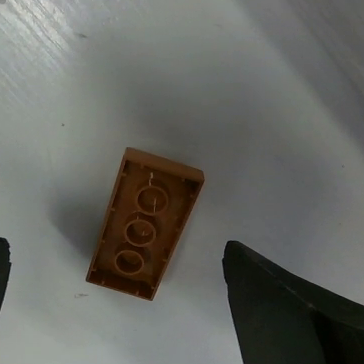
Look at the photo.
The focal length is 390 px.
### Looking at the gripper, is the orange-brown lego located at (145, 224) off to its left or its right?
right

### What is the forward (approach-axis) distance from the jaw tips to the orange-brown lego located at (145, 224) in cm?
1.6

